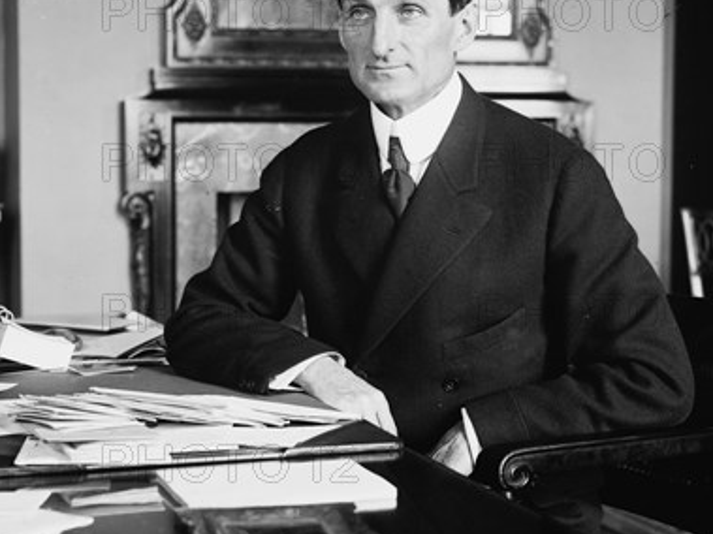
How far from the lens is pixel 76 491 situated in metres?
1.38

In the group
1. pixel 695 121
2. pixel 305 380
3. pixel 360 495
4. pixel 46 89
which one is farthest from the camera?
pixel 695 121

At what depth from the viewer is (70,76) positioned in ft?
16.4

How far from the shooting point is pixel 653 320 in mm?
2043

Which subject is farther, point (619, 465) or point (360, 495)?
point (619, 465)

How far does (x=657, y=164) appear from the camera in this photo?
19.6 ft

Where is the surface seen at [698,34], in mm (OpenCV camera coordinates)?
(1427, -970, 5900)

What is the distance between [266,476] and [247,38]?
3.94 meters

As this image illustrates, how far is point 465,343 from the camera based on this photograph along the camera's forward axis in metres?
2.14

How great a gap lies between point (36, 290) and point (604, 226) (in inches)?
130

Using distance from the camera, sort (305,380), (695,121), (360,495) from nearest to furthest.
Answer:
1. (360,495)
2. (305,380)
3. (695,121)

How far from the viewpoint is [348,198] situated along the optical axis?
2287mm

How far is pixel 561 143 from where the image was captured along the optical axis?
2219 millimetres

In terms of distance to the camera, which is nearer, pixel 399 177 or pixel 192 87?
pixel 399 177

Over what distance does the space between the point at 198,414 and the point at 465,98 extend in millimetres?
845

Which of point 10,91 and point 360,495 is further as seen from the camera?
point 10,91

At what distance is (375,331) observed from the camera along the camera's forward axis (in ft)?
7.09

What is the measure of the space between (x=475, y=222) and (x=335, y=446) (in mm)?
661

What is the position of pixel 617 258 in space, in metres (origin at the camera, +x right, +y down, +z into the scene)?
(0.39, -0.01, 2.09)

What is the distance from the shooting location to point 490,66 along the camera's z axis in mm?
5527

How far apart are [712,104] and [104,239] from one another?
8.36 feet

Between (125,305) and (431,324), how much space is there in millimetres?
2802

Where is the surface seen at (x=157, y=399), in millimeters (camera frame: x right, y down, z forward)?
(-244, 163, 1713)
